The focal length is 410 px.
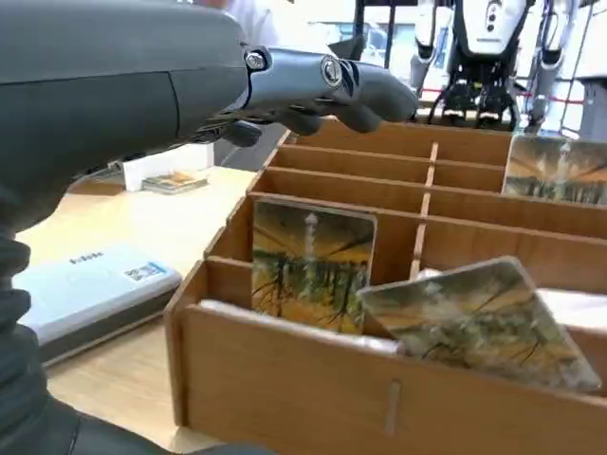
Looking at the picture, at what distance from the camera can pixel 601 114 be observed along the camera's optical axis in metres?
2.843

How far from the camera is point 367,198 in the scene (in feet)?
0.747

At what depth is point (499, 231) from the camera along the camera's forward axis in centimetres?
19.2

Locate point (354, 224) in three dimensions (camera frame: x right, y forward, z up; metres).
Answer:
(0.020, 0.165, 0.001)

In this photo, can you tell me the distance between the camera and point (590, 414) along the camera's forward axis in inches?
5.31

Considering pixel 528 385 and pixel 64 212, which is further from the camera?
pixel 64 212

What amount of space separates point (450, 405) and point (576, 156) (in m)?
0.149

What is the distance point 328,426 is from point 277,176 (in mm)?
132

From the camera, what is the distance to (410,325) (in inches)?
5.49

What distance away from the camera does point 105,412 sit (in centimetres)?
20.1

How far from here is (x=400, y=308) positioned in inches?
5.29

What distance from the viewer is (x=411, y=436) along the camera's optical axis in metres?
0.157

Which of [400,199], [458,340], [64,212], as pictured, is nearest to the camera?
[458,340]

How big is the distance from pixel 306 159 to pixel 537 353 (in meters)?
0.163

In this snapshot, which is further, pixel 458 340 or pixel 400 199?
pixel 400 199

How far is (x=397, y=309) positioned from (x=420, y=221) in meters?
0.076

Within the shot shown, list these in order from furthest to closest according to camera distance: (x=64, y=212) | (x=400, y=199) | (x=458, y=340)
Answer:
(x=64, y=212) → (x=400, y=199) → (x=458, y=340)

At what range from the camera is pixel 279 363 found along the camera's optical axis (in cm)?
16.6

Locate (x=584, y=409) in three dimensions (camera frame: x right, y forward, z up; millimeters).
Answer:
(92, 135, -60)

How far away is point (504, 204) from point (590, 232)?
0.137 feet

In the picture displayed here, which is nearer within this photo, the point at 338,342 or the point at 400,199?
the point at 338,342

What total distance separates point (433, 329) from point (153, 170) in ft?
1.740

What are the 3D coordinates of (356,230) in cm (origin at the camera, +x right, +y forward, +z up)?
(2.1, 16.5, -0.1)
